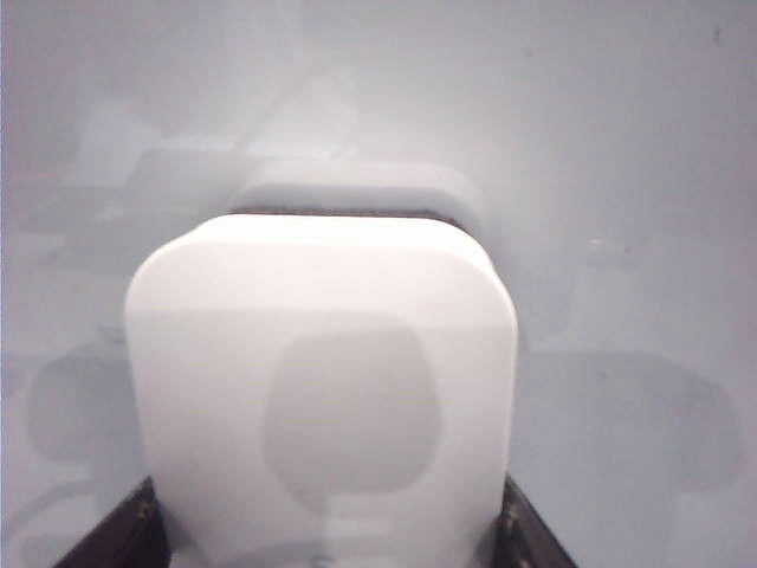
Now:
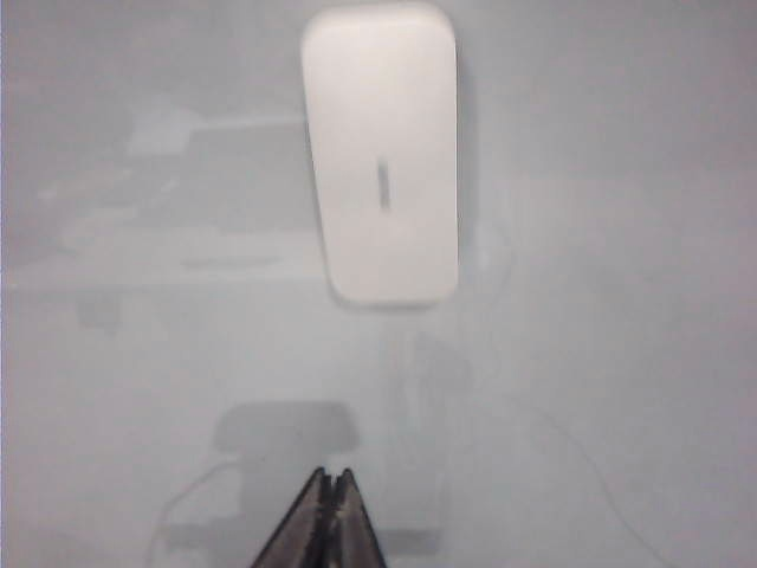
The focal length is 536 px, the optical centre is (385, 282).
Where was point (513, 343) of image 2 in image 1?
out of view
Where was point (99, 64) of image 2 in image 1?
out of view
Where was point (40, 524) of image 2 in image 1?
out of view
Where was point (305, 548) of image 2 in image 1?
on the gripper
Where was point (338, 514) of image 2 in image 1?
on the gripper
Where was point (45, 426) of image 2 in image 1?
out of view
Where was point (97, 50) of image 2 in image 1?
out of view
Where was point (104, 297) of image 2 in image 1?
out of view
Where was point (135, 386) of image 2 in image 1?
out of view
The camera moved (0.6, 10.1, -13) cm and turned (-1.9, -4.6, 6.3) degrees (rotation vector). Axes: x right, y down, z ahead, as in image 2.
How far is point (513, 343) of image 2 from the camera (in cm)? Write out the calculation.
Same point in image 1: out of view, so can't triangulate
Depth by eye ≈ 28.5 cm
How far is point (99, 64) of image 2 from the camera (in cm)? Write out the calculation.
Same point in image 1: out of view, so can't triangulate
Depth by eye ≈ 22.7 cm
